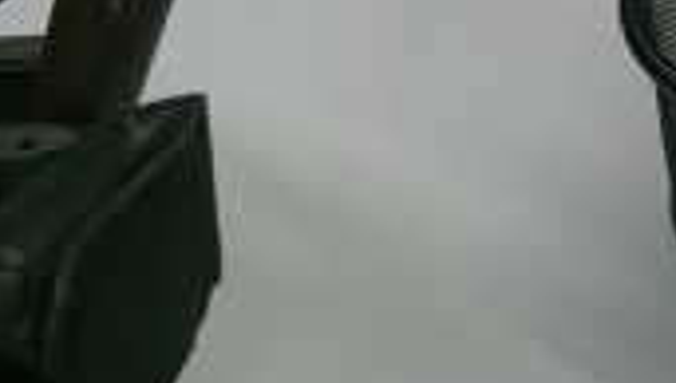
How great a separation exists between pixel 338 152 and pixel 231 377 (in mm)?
95

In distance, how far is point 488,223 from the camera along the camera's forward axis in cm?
30.4

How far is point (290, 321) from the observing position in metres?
0.313

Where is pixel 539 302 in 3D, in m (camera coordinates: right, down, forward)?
(0.066, 0.036, 0.278)

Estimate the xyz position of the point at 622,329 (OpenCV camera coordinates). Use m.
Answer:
(0.088, 0.043, 0.262)

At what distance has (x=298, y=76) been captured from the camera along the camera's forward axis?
15.19 inches

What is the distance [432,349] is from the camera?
0.285 m

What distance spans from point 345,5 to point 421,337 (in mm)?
179

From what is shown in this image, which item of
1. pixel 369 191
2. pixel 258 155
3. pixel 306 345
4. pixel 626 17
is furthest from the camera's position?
pixel 258 155

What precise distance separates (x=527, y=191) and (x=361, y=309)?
0.071 metres

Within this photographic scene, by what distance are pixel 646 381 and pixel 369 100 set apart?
0.539 feet

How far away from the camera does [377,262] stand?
31.3 centimetres

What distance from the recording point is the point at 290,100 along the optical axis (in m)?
0.379

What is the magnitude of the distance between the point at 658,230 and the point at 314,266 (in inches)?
4.84

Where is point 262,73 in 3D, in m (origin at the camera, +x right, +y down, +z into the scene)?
(-0.033, -0.054, 0.397)

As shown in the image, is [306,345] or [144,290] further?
[306,345]

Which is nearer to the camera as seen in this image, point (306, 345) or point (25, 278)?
point (25, 278)

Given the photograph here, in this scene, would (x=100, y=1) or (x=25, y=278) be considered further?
(x=100, y=1)

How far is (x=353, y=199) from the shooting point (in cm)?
33.4

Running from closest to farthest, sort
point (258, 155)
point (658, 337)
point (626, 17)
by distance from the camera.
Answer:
1. point (626, 17)
2. point (658, 337)
3. point (258, 155)

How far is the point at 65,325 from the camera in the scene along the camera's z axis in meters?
0.069

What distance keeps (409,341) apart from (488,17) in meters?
0.150

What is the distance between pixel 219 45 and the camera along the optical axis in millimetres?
420
